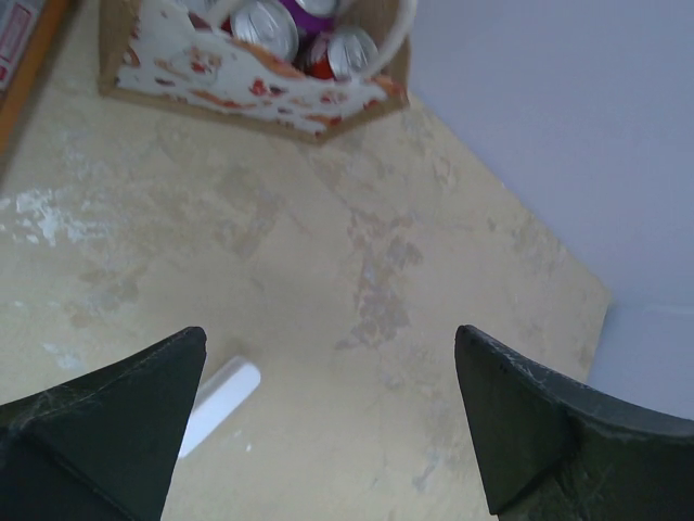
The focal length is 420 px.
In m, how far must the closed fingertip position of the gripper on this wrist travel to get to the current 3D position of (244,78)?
0.240

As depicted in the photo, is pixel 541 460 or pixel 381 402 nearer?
pixel 541 460

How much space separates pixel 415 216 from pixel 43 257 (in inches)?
15.93

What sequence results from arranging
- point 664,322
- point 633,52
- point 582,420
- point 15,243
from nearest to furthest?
point 582,420, point 15,243, point 633,52, point 664,322

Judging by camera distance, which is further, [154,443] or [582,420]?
[154,443]

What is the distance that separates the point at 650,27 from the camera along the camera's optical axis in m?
0.358

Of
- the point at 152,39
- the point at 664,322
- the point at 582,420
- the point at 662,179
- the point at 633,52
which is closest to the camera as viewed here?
the point at 582,420

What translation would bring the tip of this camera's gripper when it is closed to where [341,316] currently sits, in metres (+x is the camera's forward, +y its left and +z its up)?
(0.352, 0.005, -0.037)

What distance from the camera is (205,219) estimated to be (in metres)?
0.410

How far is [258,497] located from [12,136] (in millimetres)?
407

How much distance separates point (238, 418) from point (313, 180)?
26.7 cm

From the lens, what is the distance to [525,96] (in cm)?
48.2

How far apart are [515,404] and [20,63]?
0.395m

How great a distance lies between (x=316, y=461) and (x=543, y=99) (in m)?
0.492

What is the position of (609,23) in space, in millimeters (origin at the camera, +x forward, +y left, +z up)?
(368, -227, 212)

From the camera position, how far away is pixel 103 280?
36.3 centimetres

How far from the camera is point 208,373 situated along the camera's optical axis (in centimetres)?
41.5

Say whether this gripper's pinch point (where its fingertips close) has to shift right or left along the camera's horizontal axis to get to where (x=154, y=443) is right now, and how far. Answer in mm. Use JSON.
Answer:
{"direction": "left", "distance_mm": 43}

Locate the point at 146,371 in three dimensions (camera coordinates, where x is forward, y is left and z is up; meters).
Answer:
(0.105, 0.051, -0.027)

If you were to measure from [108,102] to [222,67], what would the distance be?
0.437 ft

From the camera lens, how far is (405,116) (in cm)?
54.3

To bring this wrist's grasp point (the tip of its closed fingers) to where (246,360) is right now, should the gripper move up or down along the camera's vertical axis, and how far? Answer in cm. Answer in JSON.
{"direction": "down", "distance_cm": 6.9}

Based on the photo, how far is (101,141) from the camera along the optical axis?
35.8 centimetres

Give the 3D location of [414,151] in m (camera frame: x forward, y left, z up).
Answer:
(0.553, -0.082, 0.148)

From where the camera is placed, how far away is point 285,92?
331 mm

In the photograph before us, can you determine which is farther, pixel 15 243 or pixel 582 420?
pixel 15 243

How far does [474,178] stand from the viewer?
2.029 feet
